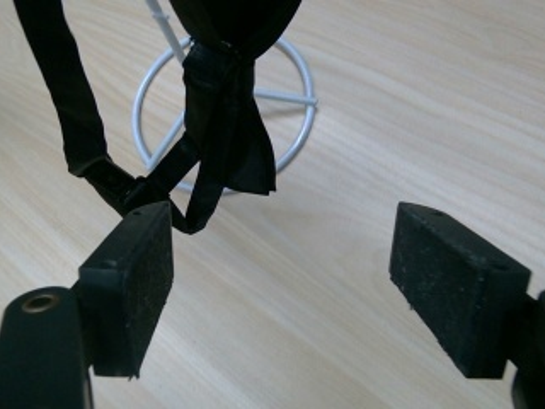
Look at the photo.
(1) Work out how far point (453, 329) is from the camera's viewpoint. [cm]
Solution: 7.7cm
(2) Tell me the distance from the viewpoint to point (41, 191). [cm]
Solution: 27.5cm
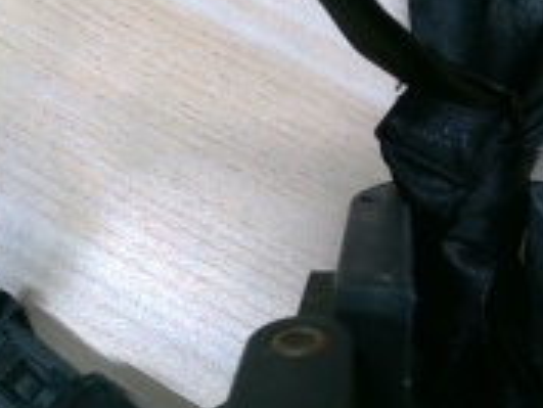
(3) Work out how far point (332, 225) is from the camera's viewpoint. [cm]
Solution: 11.9cm
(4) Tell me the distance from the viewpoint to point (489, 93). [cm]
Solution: 8.7cm
